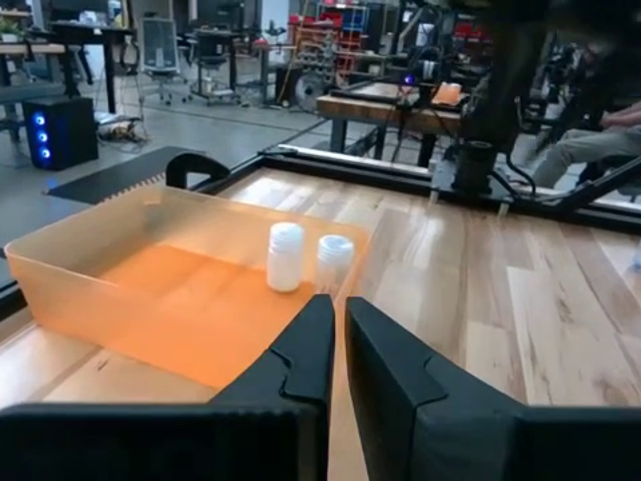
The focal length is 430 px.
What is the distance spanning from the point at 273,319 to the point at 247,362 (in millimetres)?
102

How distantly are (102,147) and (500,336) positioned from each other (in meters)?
4.206

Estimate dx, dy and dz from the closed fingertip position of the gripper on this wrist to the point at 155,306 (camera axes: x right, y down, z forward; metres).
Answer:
(-0.117, 0.024, 0.176)

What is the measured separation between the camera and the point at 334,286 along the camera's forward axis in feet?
1.300

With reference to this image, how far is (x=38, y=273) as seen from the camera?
308 mm

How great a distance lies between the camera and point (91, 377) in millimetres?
300

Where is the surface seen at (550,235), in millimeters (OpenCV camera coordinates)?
(327, -7, 624)

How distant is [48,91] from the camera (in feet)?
11.329

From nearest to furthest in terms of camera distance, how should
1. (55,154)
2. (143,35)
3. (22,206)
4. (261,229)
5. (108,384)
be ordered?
(108,384)
(261,229)
(22,206)
(55,154)
(143,35)

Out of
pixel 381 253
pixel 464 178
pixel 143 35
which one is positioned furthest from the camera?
pixel 143 35

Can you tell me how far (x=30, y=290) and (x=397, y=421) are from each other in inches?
13.81

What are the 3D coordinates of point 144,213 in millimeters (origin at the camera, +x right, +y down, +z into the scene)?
(-194, -30, 469)

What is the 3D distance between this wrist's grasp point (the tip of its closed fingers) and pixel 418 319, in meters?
0.315

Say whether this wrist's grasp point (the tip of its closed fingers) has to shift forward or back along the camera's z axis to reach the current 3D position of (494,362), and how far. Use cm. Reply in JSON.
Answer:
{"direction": "forward", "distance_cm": 25.3}

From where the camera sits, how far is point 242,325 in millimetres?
371

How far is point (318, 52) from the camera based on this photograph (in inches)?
170.64

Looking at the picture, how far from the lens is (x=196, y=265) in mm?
458

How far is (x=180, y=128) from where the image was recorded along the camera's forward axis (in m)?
3.995

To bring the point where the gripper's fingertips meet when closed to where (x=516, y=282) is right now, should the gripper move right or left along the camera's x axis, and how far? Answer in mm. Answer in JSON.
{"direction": "right", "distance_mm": 213}

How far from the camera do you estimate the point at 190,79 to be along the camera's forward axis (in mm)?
5038

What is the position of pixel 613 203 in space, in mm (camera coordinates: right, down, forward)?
(466, -58, 702)

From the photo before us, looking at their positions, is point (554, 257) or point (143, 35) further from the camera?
point (143, 35)

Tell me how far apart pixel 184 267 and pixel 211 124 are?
4.029 meters

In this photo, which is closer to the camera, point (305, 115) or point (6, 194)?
point (6, 194)

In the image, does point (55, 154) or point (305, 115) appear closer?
point (55, 154)

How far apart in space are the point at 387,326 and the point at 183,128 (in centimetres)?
425.9

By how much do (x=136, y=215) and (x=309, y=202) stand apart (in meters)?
0.271
